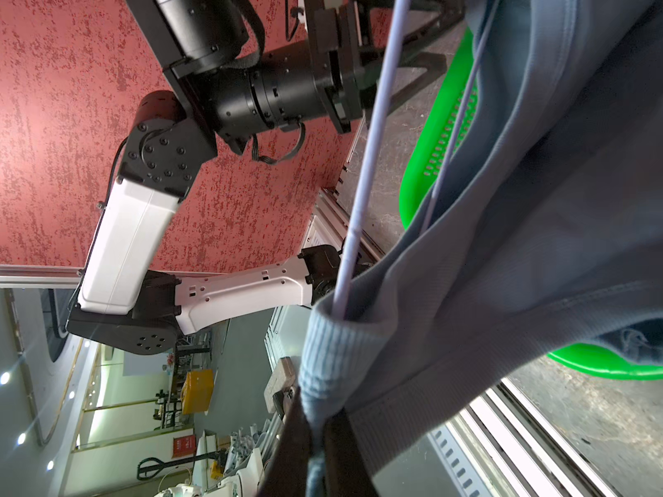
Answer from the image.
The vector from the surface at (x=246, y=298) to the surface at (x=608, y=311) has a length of 35.1 cm.
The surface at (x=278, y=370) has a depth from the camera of 81.5 cm.
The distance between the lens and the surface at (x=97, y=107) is 46.7 cm.
